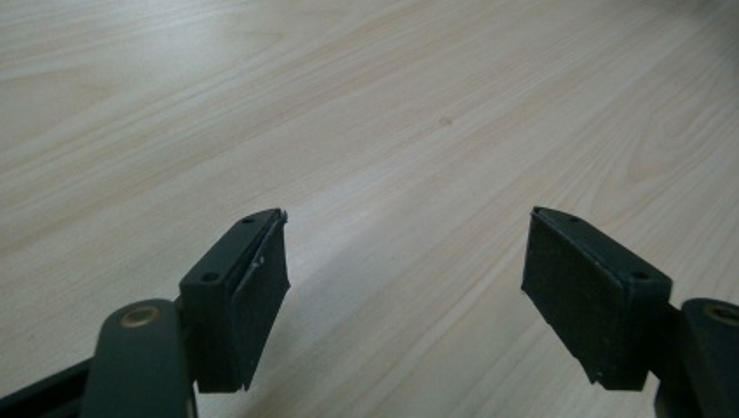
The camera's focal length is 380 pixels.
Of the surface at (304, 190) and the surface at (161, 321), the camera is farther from the surface at (304, 190).
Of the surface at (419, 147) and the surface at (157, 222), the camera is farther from the surface at (419, 147).
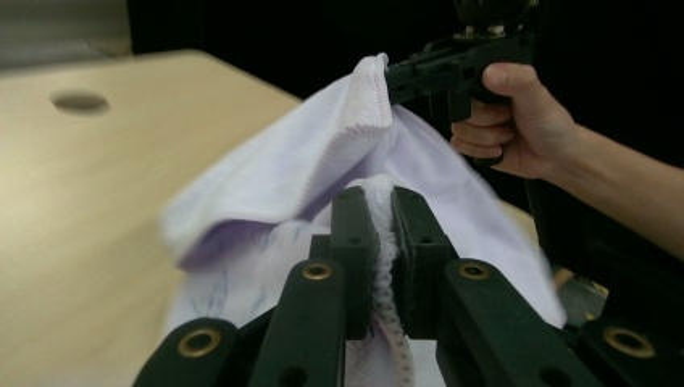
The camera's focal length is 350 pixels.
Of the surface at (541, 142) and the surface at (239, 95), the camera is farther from the surface at (239, 95).
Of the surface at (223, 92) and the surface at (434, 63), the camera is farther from the surface at (223, 92).
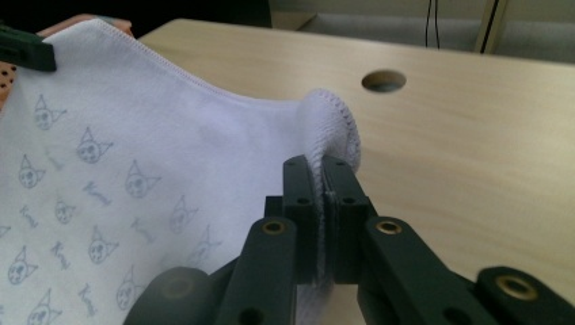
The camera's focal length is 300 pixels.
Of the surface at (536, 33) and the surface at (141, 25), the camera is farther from the surface at (536, 33).
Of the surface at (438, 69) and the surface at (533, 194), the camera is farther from the surface at (438, 69).
